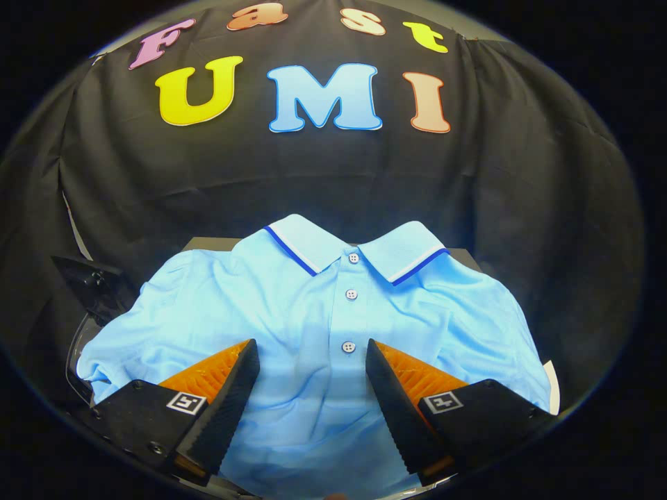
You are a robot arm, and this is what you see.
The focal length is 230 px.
the surface at <470, 161> to the surface at <262, 332> straight line: 941 millimetres
nearer to lens (the surface at <331, 170> / the surface at <437, 311>): the surface at <437, 311>
more remote of the surface at <470, 161> and the surface at <262, 332>: the surface at <470, 161>
farther from camera (the surface at <233, 307> vs the surface at <432, 116>): the surface at <432, 116>
the surface at <153, 193> depth from viewpoint: 597 millimetres
est. distance the surface at <233, 307> to the surface at <437, 311>: 156 millimetres
